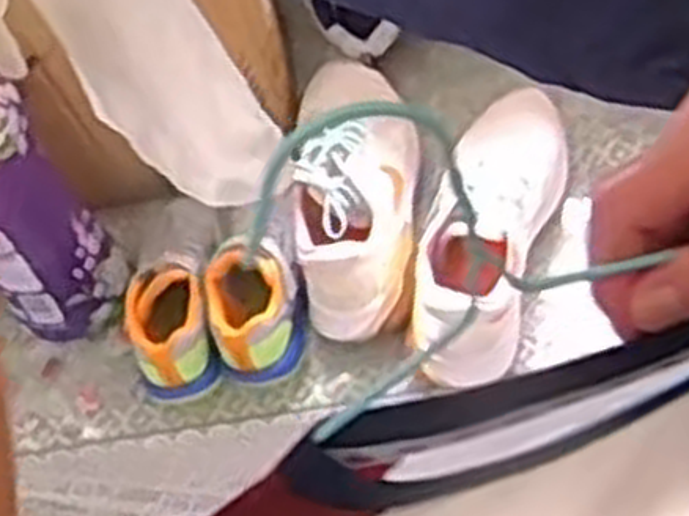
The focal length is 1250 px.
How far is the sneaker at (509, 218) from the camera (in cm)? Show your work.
Edges: (530, 87), (441, 387)
Physical span across the line of sight ≈ 28.2 cm
Span in pixels = sqrt((530 - 441)^2 + (387 - 87)^2) = 313 px
Distance from the camera = focal length * physical span / span in pixels = 1250 * 28.2 / 313 = 112.6 cm
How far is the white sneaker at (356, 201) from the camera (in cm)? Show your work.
Edges: (363, 63), (340, 342)
Physical span across the line of sight ≈ 26.0 cm
Span in pixels = sqrt((363 - 340)^2 + (342 - 63)^2) = 280 px
Distance from the camera = focal length * physical span / span in pixels = 1250 * 26.0 / 280 = 116.1 cm
